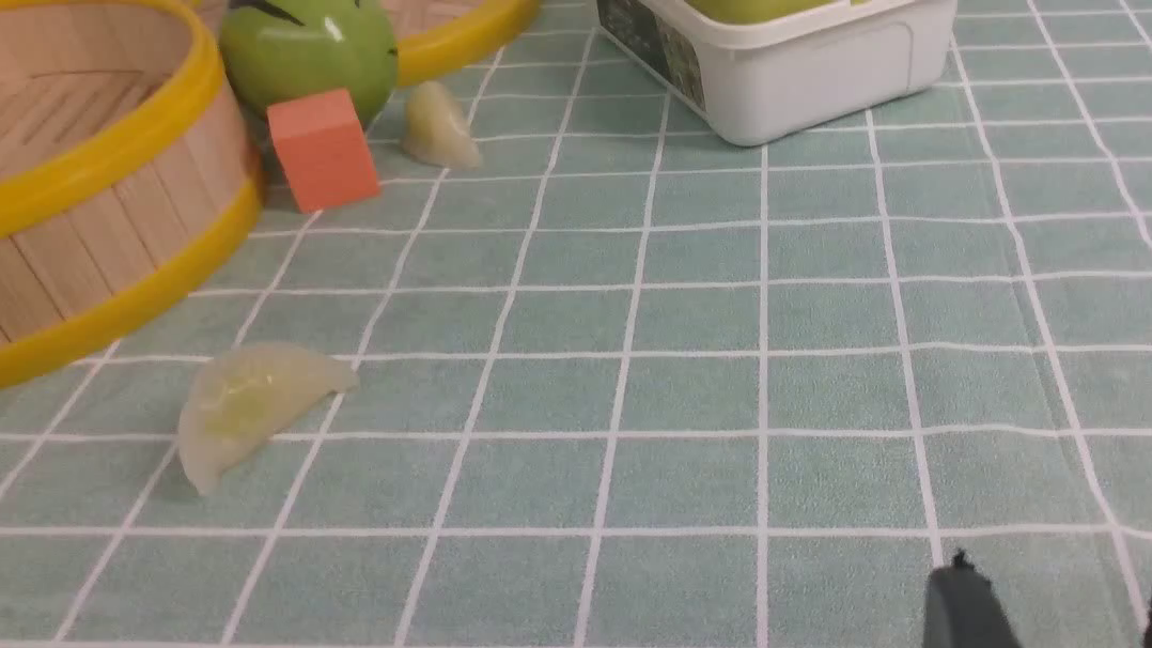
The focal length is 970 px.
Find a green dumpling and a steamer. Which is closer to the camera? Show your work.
Green dumpling: at (249, 402), depth: about 30.9 cm
Steamer: at (122, 247), depth: about 35.5 cm
Compare the depths: 30.9 < 35.5
Closer to the camera: green dumpling
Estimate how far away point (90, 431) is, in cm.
32.8
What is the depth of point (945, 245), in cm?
37.6
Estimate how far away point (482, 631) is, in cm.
25.9
